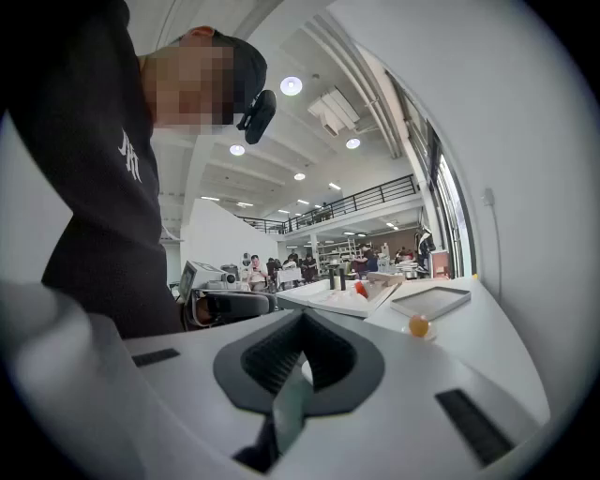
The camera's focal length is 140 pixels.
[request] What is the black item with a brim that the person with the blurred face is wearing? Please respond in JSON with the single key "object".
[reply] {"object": "cap"}
[request] Determine whether the surface at (412, 246) is located at a distance greater than 3m from the camera.
[reply] Yes
[request] Camera-to-surface at (326, 293) range (m)? A rough figure will do.
[reply] 1.0m
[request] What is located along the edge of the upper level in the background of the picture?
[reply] It is a dark railing.
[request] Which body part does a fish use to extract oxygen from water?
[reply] Its gills
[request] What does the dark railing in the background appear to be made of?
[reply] It appears to be made of metal.
[request] If you measured from the camera, would the point at (418, 324) or the surface at (420, 303) be closer?
[reply] The point at (418, 324)
